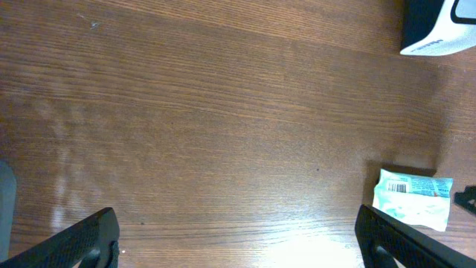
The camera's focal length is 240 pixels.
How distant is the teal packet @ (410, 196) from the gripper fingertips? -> about 35.0 cm
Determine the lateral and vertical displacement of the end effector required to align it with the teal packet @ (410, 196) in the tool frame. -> right: 24.5 cm, down: 15.6 cm
